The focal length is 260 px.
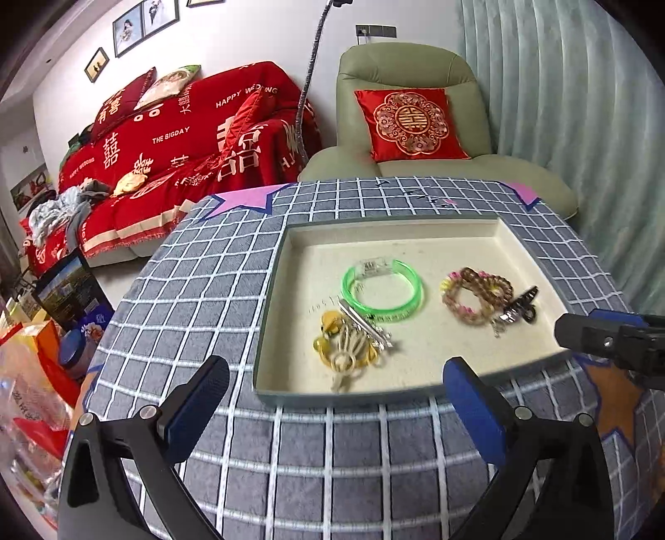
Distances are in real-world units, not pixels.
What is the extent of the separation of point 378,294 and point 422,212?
0.641 ft

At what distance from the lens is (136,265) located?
47.79 inches

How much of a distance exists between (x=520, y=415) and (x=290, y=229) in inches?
11.64

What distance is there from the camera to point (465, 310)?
218 millimetres

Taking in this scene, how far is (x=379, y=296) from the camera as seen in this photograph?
25.2 centimetres

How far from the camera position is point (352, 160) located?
760mm

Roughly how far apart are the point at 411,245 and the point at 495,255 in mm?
115

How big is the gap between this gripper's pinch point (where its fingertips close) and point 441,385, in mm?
81

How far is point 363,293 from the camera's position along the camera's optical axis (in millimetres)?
256

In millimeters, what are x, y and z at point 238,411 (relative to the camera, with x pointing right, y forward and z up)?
(-78, 179, -102)

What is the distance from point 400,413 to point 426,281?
143 mm

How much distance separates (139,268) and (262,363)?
1.513 m

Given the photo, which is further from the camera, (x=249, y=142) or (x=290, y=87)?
(x=290, y=87)

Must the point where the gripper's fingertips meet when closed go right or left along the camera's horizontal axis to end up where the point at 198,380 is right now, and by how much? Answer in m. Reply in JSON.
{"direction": "left", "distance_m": 0.052}

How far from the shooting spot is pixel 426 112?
839mm

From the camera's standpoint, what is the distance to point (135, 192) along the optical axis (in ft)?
3.449

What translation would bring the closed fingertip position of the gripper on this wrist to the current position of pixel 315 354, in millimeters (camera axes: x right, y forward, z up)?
(-17, 82, -24)

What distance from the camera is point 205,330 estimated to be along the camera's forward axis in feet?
0.791

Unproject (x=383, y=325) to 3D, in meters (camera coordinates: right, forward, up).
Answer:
(0.043, 0.225, -0.037)

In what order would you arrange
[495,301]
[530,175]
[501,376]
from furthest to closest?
[530,175]
[495,301]
[501,376]

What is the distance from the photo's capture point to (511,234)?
27.1 cm

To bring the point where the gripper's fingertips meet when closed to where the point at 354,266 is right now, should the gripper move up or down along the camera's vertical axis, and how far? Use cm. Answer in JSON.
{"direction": "up", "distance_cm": 5.4}

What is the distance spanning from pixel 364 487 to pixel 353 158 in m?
0.853

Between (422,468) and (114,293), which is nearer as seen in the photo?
(422,468)

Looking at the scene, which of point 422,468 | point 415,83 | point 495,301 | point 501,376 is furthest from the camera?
point 415,83

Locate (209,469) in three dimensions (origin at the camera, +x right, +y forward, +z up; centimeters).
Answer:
(-9.7, 14.2, -14.2)
